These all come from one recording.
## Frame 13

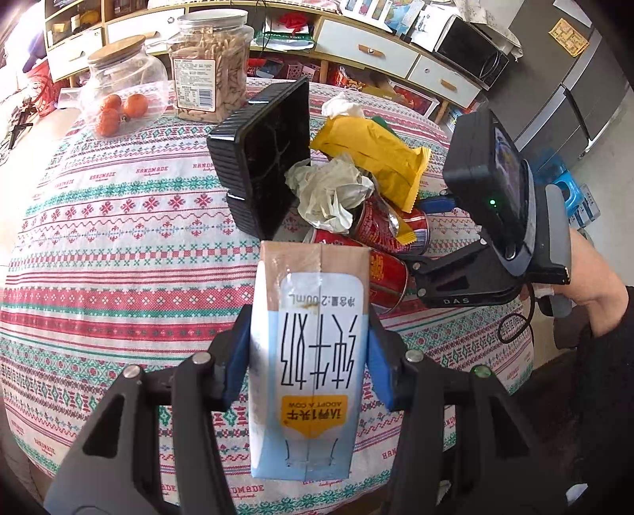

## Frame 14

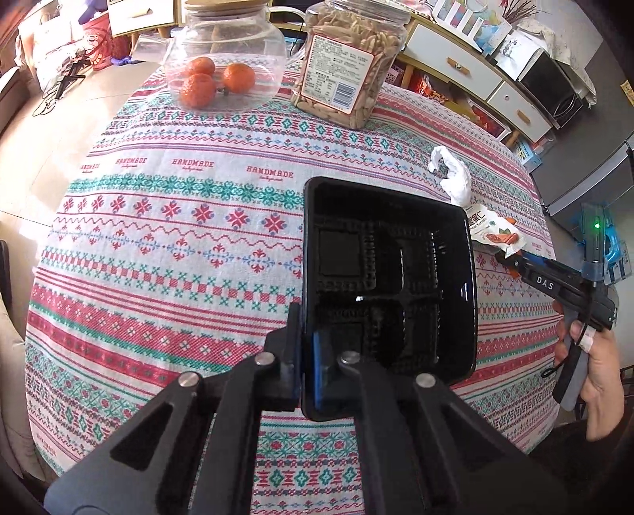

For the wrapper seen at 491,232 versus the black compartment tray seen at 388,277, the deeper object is the wrapper.
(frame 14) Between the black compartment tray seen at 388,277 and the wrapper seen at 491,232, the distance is 174mm.
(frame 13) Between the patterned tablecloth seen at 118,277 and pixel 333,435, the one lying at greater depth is the patterned tablecloth seen at 118,277.
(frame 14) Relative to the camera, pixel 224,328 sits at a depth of 150mm.
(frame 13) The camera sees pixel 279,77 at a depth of 870mm.
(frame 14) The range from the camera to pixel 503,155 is 338mm.
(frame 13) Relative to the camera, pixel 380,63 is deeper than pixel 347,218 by 666mm.
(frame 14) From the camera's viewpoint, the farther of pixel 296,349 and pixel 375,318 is pixel 375,318.
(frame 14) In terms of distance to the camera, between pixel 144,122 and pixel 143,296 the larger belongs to pixel 144,122.
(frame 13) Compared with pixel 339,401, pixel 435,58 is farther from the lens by 698mm.
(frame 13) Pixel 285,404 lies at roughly 85mm from the camera.
